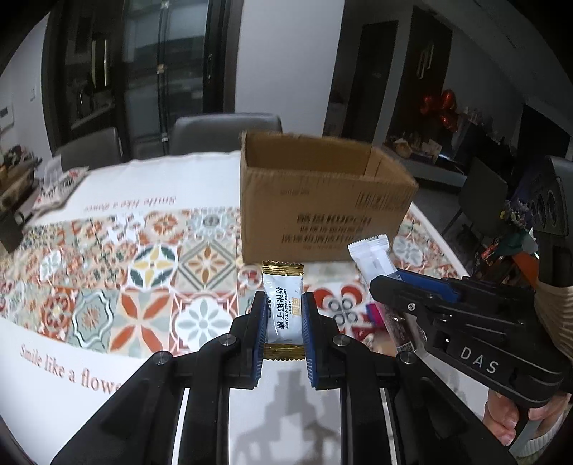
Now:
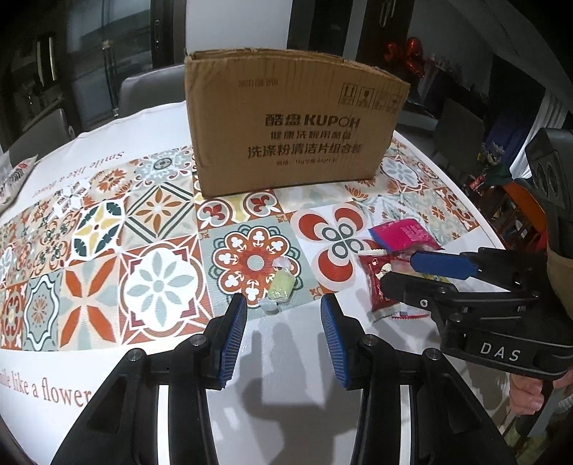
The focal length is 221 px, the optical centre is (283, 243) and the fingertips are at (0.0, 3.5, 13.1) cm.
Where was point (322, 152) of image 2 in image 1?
[338, 241]
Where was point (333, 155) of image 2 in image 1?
[347, 243]
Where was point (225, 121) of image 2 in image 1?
[267, 216]
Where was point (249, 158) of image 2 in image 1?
[282, 242]
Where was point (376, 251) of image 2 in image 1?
[365, 323]
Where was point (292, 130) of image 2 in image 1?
[317, 226]
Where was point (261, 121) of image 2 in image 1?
[294, 219]
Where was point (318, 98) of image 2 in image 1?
[339, 203]
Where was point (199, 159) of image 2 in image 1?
[244, 236]
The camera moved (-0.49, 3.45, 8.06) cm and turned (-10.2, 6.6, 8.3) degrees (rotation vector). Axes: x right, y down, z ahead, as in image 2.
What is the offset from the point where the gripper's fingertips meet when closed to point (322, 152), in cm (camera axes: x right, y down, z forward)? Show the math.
In image 1: (338, 241)
Lens distortion: too large to triangulate
Estimated depth ≈ 22.7 cm
Right of the camera ≈ 4.2 cm
Down from the camera ≈ -10.0 cm
From the fingertips = (right, down, depth) − fingertips = (4.2, -10.0, 22.7) − (0.0, 3.5, 13.1) = (4.2, -13.5, 9.6) cm
Between the fingers? no
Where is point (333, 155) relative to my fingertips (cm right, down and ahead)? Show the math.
In image 1: (347, 243)
Lens distortion: too large to triangulate
Estimated depth ≈ 23.4 cm
Right of the camera ≈ 5.7 cm
Down from the camera ≈ -10.0 cm
From the fingertips = (right, down, depth) − fingertips = (5.7, -10.0, 23.4) − (0.0, 3.5, 13.1) = (5.7, -13.5, 10.3) cm
Between the fingers? no
